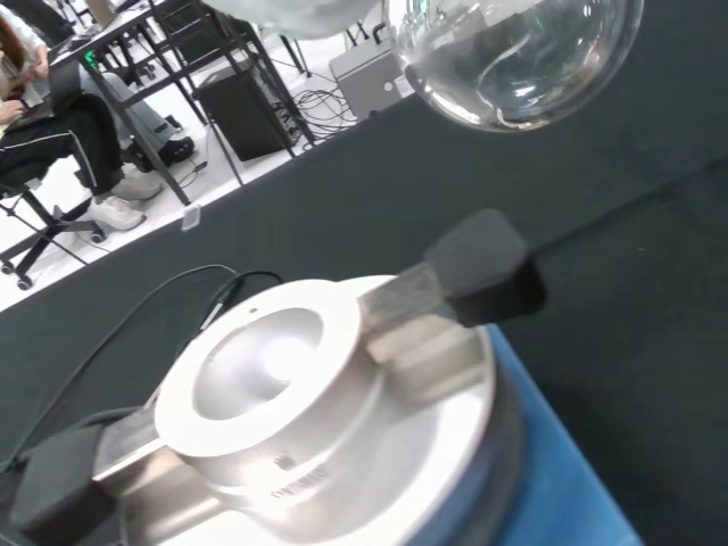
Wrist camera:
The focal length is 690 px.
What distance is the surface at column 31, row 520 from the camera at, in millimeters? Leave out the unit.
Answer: 224
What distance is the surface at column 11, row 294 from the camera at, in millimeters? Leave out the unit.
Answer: 3211
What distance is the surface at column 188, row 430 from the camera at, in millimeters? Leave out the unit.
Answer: 217
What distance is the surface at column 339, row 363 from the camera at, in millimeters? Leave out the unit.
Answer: 207
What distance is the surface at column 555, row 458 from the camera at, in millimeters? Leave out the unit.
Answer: 224
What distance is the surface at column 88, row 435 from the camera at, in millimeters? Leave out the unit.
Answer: 249
